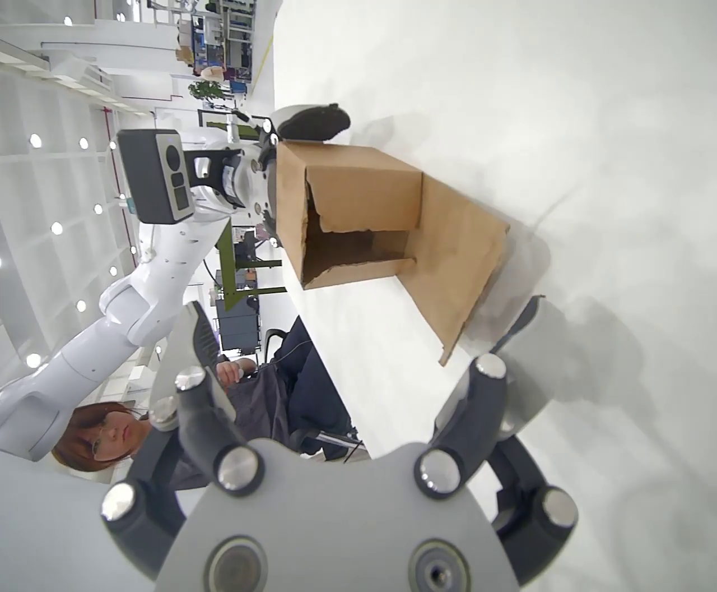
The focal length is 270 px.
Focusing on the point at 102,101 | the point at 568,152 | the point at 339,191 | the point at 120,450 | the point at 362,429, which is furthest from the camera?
the point at 102,101

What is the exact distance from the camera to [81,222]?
4.564 meters

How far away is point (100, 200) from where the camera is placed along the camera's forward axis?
5.069m

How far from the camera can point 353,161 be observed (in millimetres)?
162

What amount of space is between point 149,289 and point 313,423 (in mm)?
579

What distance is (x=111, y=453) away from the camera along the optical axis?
641 millimetres

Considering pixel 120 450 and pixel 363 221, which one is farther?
pixel 120 450

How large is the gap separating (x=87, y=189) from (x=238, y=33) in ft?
13.127

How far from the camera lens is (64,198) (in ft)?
13.665

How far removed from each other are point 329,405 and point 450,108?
2.465 feet

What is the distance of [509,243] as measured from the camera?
12.3cm

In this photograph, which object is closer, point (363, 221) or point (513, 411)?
point (513, 411)

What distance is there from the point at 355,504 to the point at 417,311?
0.155 m

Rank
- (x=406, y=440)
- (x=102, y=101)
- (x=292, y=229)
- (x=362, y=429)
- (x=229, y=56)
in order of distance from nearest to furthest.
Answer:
1. (x=292, y=229)
2. (x=406, y=440)
3. (x=362, y=429)
4. (x=229, y=56)
5. (x=102, y=101)

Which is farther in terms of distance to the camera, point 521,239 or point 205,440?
point 521,239

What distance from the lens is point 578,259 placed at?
9.6cm

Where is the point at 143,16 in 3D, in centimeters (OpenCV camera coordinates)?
(-341.6, -427.7, 380.4)

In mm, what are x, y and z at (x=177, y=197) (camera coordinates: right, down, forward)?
(-135, -63, 199)

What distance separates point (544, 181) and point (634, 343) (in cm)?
6.8

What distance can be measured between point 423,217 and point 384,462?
0.471ft

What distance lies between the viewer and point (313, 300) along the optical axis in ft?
1.570

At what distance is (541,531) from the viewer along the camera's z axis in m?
0.055

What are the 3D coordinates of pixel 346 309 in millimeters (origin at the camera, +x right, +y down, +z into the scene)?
(-9, 37, 339)
